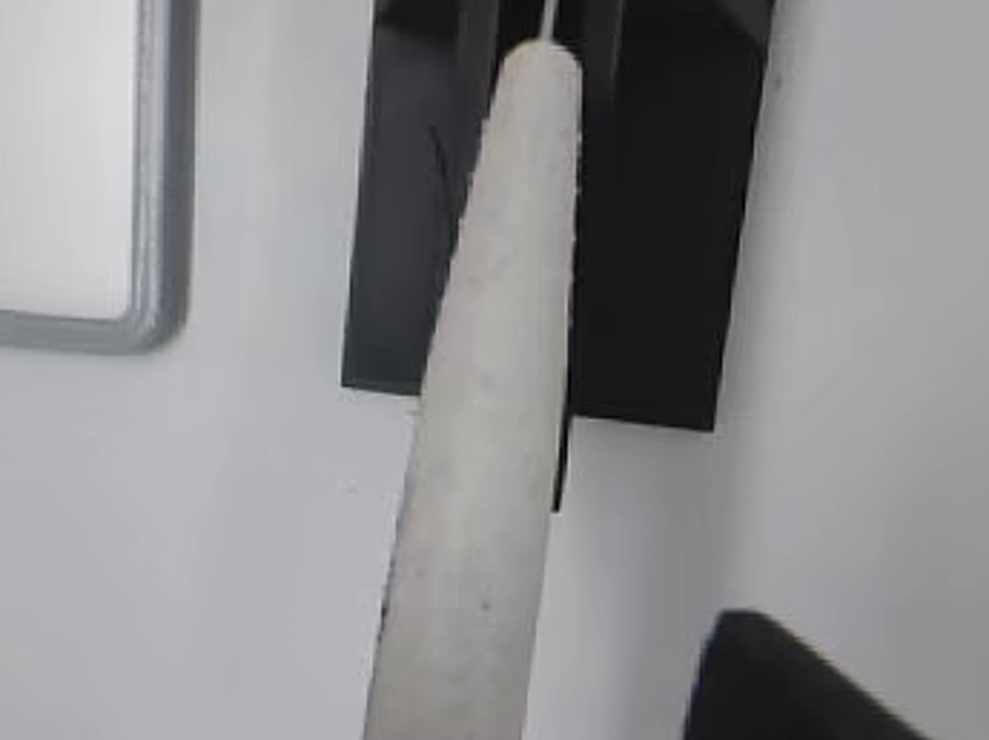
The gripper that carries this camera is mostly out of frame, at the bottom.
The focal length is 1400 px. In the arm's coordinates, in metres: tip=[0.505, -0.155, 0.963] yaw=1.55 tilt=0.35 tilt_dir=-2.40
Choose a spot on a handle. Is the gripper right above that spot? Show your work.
Handle: at (465, 612)
Where the gripper would land: (415, 585)
Gap right in the picture ≈ 0.006 m
Gap up in the picture ≈ -0.003 m
Picture right, in the arm's axes = (cos(yaw), sin(yaw)) = (cos(1.55), sin(1.55)) = (0.021, 1.000)
Picture up, in the arm's axes = (-sin(yaw), cos(yaw)) = (-1.000, 0.021)
Move = gap right * picture right + gap up * picture up = 0.006 * (0.021, 1.000) + (-0.003) * (-1.000, 0.021) = (0.003, 0.006) m
Goal = tip + move = (0.505, -0.155) + (0.003, 0.006) = (0.508, -0.149) m
Distance to move = sqrt(0.003^2 + 0.006^2) = 0.007 m
Lined up (within 0.02 m)? 0.007 < 0.02, so yes
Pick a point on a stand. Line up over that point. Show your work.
Stand: at (680, 150)
Where the gripper would land: (415, 585)
Gap right in the picture ≈ 0.030 m
Gap up in the picture ≈ 0.054 m
Picture right, in the arm's axes = (cos(yaw), sin(yaw)) = (cos(1.55), sin(1.55)) = (0.021, 1.000)
Picture up, in the arm's axes = (-sin(yaw), cos(yaw)) = (-1.000, 0.021)
Move = gap right * picture right + gap up * picture up = 0.030 * (0.021, 1.000) + 0.054 * (-1.000, 0.021) = (-0.053, 0.031) m
Goal = tip + move = (0.505, -0.155) + (-0.053, 0.031) = (0.452, -0.124) m
Distance to move = sqrt((-0.053)^2 + 0.031^2) = 0.061 m
Lined up already (within 0.02 m)? 0.061 >= 0.02, so no
